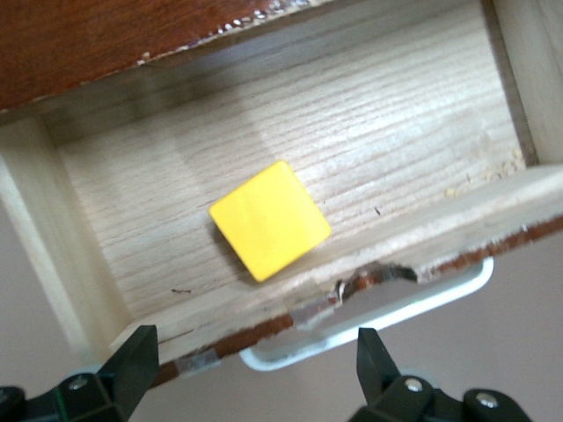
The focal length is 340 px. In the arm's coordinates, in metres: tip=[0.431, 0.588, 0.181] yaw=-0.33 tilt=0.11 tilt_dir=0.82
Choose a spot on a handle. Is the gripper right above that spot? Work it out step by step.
Handle: at (396, 303)
Spot straight below the gripper: (261, 328)
Gap right in the picture ≈ 0.085 m
Gap up in the picture ≈ -0.001 m
Picture right, in the arm's axes = (cos(yaw), sin(yaw)) = (cos(-0.33), sin(-0.33)) = (0.946, -0.324)
Picture up, in the arm's axes = (-sin(yaw), cos(yaw)) = (0.324, 0.946)
Move = gap right × picture right + gap up × picture up = 0.085 × (0.946, -0.324) + (-0.001) × (0.324, 0.946) = (0.080, -0.028) m
New position = tip + move = (0.431, 0.588) + (0.080, -0.028) = (0.511, 0.560) m
Length of the move = √(0.080² + (-0.028)²) = 0.085 m
Lined up (within 0.02 m)? 0.085 ≥ 0.02, so no
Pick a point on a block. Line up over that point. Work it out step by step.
Block: at (270, 221)
Spot straight below the gripper: (261, 328)
Gap right in the picture ≈ 0.006 m
Gap up in the picture ≈ 0.055 m
Picture right, in the arm's axes = (cos(yaw), sin(yaw)) = (cos(-0.33), sin(-0.33)) = (0.946, -0.324)
Picture up, in the arm's axes = (-sin(yaw), cos(yaw)) = (0.324, 0.946)
Move = gap right × picture right + gap up × picture up = 0.006 × (0.946, -0.324) + 0.055 × (0.324, 0.946) = (0.023, 0.050) m
New position = tip + move = (0.431, 0.588) + (0.023, 0.050) = (0.454, 0.638) m
Length of the move = √(0.023² + 0.050²) = 0.055 m
Lined up already (within 0.02 m)? 0.055 ≥ 0.02, so no
